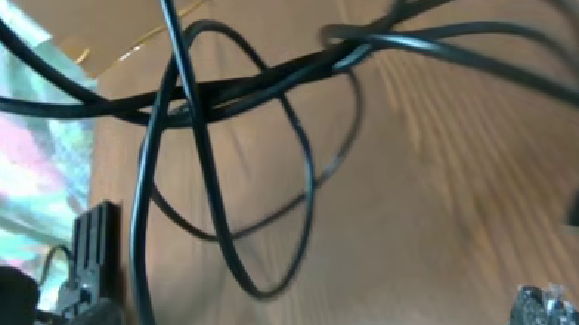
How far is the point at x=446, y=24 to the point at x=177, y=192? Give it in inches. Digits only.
15.1

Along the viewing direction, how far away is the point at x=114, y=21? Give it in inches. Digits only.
33.8

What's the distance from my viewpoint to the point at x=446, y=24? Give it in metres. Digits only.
0.533

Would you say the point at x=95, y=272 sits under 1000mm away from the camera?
Yes.

